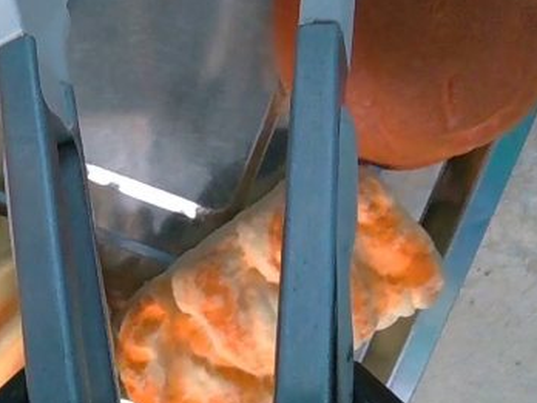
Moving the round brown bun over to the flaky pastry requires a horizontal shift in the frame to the left.
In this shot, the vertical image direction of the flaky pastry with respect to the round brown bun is down.
